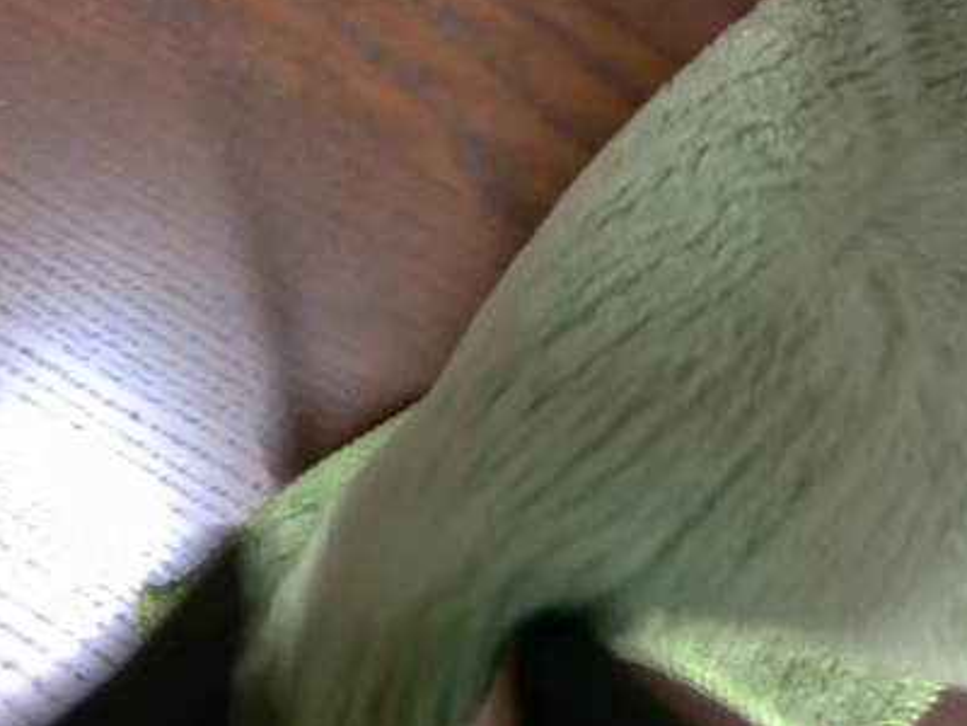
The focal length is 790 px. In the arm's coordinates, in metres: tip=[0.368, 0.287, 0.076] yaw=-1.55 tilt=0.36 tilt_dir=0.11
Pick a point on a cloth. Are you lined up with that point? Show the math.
Cloth: pixel (774, 436)
Spot straight below the gripper: (385, 427)
Error right in the picture: about 0.077 m
Error up in the picture: about 0.004 m
Picture right, in the arm's axes = (cos(yaw), sin(yaw)) = (cos(-1.55), sin(-1.55)) = (0.021, -1.000)
Picture up, in the arm's axes = (-sin(yaw), cos(yaw)) = (1.000, 0.021)
Move = error right * picture right + error up * picture up = 0.077 * (0.021, -1.000) + 0.004 * (1.000, 0.021) = (0.006, -0.077) m
New position = tip + move = (0.368, 0.287) + (0.006, -0.077) = (0.374, 0.210) m
Distance to move = sqrt(0.006^2 + (-0.077)^2) = 0.077 m
Lined up (within 0.02 m)? 0.077 >= 0.02, so no
